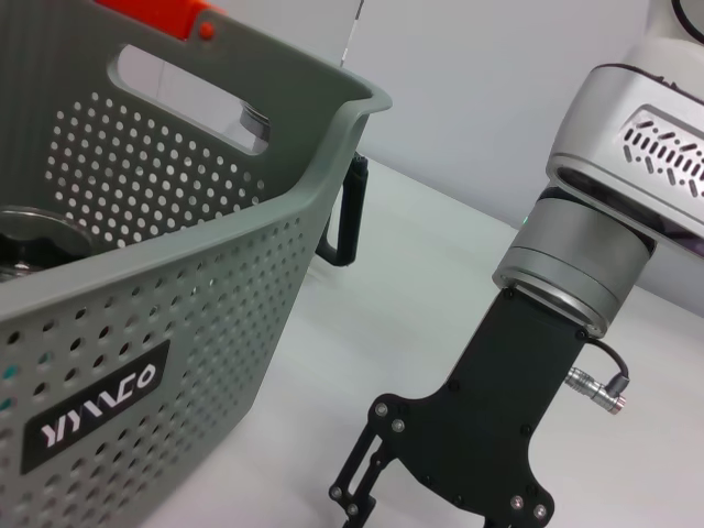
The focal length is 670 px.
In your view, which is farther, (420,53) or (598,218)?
(420,53)

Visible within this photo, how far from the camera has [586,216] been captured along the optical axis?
0.275 meters

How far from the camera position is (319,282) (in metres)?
0.554

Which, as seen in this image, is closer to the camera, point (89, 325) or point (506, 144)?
point (89, 325)

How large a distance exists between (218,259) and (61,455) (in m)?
0.077

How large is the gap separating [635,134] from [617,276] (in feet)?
0.192

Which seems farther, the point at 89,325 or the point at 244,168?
the point at 244,168

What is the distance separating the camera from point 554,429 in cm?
47.9

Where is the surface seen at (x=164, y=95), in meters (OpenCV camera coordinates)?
(-0.166, -0.160, 0.619)

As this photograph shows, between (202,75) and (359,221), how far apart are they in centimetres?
19.7

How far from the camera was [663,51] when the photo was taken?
252 mm

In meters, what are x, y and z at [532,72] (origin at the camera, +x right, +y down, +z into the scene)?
(0.237, -0.249, 0.855)

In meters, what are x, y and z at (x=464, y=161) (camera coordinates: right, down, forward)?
(0.163, -0.147, 0.919)

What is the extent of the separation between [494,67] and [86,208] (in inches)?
24.03

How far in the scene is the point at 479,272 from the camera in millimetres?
702

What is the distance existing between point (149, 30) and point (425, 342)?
297mm

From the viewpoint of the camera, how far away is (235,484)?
332 mm

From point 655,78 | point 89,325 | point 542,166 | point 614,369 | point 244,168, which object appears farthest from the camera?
point 542,166

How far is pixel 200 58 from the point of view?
14.66 inches

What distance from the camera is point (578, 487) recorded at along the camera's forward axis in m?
0.428

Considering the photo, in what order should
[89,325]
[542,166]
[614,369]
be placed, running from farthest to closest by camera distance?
[542,166]
[614,369]
[89,325]

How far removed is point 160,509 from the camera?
304mm

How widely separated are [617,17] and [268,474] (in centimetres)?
71.3
